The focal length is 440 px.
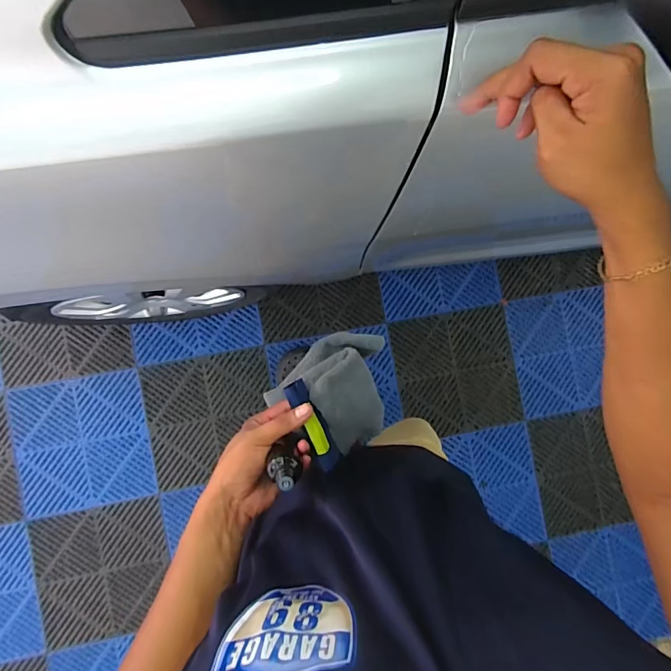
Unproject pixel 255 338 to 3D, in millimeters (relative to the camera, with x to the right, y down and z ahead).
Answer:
(-263, 11, 1429)

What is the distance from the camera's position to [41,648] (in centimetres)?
135.1

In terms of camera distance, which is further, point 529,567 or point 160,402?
point 160,402

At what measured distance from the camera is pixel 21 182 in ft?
5.47

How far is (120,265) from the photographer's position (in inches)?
84.06

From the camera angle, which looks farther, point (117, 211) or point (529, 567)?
point (117, 211)

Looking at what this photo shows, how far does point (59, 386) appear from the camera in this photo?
4.528 feet

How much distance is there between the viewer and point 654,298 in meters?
0.30

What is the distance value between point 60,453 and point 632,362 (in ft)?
5.09

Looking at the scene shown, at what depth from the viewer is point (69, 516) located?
1.37m

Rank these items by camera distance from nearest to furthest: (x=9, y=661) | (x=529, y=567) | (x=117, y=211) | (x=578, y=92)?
1. (x=578, y=92)
2. (x=529, y=567)
3. (x=9, y=661)
4. (x=117, y=211)

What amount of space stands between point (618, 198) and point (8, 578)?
1831 mm

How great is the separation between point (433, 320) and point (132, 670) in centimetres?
125.2

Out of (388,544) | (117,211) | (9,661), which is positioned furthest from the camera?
(117,211)

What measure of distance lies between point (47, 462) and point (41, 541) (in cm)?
24.4

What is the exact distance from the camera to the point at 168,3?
56.3cm

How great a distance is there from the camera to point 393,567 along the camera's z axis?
0.999ft

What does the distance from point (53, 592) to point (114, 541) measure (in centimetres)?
23.8

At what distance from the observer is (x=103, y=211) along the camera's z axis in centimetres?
191.5

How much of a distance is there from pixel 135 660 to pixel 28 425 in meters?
1.27

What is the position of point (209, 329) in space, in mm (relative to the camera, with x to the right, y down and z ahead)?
(-406, -18, 1408)

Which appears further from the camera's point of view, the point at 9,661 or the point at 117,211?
the point at 117,211

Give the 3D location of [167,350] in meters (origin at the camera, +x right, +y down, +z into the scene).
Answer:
(-0.536, 0.048, 1.397)
